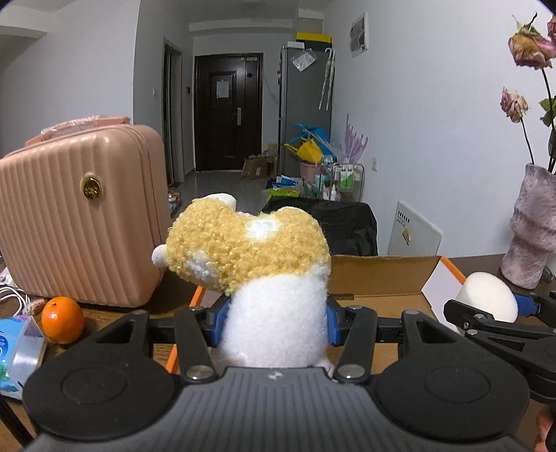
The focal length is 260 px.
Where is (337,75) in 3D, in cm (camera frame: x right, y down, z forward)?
(61.8, -161.0, 227.7)

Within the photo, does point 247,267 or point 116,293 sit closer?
point 247,267

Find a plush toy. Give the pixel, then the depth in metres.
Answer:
(250, 256), 0.128 metres

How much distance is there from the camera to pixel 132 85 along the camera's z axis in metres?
1.877

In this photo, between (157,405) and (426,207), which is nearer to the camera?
(157,405)

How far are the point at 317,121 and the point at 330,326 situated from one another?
284.2 cm

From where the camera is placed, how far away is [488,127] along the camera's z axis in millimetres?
619

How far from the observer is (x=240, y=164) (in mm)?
4532

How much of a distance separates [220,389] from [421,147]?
1.326 meters

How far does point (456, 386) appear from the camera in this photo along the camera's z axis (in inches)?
1.76

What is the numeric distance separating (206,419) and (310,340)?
7.0 centimetres

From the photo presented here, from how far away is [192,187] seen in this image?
11.523ft

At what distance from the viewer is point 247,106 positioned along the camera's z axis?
408.8cm

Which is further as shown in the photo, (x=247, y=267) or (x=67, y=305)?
(x=67, y=305)

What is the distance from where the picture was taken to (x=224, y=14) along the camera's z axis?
2879mm

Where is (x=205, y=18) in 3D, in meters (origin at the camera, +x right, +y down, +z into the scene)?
(-1.137, -3.386, 2.956)

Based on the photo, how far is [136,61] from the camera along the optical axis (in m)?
1.820

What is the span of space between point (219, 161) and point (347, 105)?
2920 mm
